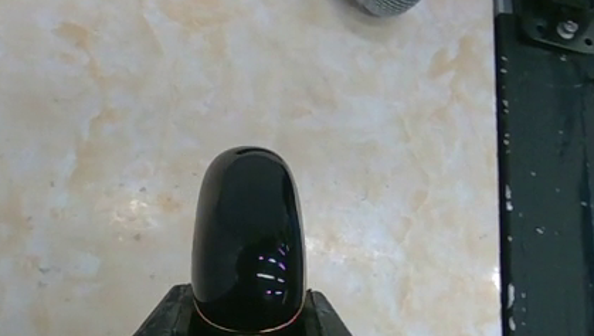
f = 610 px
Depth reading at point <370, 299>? 34.9 centimeters.
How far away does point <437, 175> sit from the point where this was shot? 39.7 centimeters.
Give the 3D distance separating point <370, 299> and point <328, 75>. 14.3 centimeters.
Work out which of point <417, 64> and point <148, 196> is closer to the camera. Point <148, 196>.
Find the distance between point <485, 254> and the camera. 38.7 centimeters.
